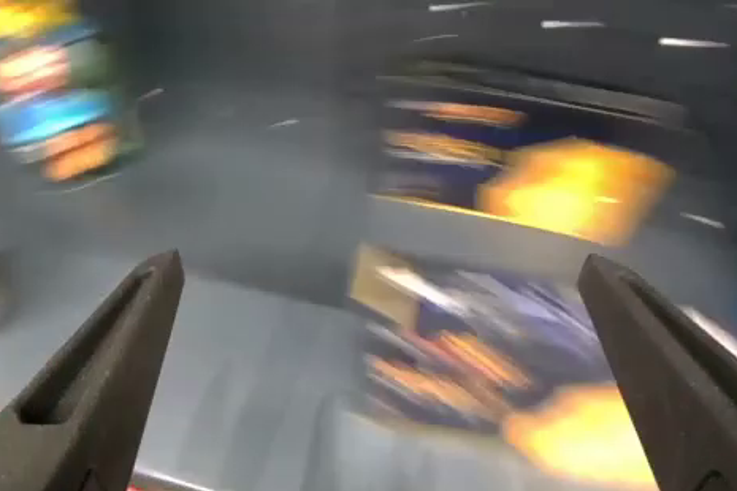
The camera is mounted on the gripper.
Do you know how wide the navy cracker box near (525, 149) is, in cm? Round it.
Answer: A grasp on the navy cracker box near (525, 149) requires a jaw opening of about 11 cm.
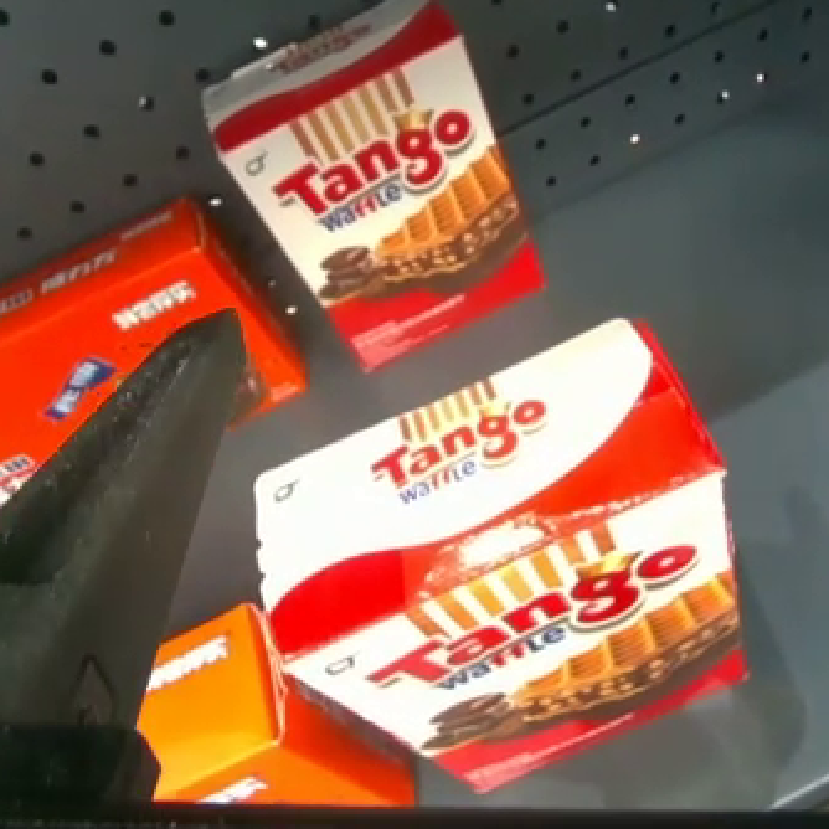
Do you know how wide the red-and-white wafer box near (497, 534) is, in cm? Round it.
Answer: A grasp on the red-and-white wafer box near (497, 534) requires a jaw opening of about 10 cm.
